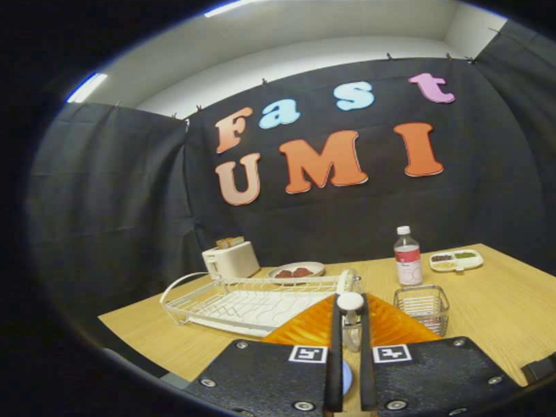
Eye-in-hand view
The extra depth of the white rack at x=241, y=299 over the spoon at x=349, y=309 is 457 mm.
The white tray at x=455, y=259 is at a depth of 457 mm.
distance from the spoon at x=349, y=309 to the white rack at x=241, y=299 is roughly 526 mm
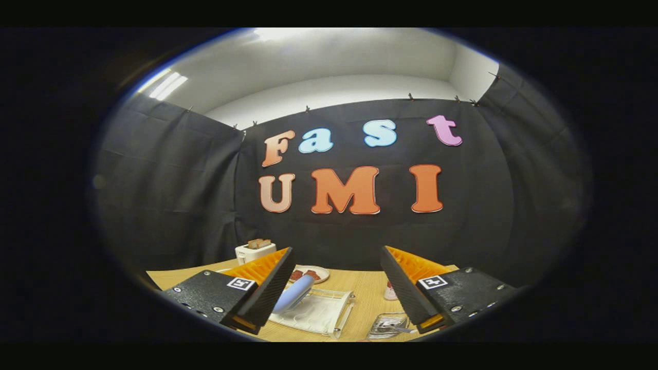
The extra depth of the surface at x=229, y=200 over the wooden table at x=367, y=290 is 492 mm.
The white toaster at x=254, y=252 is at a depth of 593 mm.
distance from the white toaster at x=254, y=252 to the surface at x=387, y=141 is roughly 839 mm
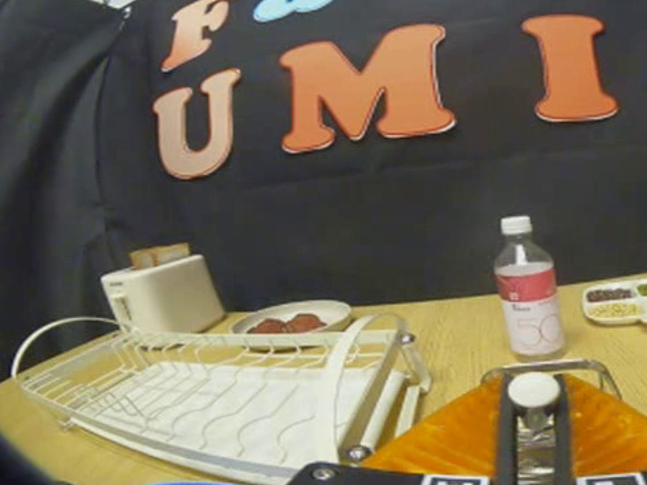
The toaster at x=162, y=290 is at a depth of 656 mm.
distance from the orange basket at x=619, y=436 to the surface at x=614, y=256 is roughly 693 mm
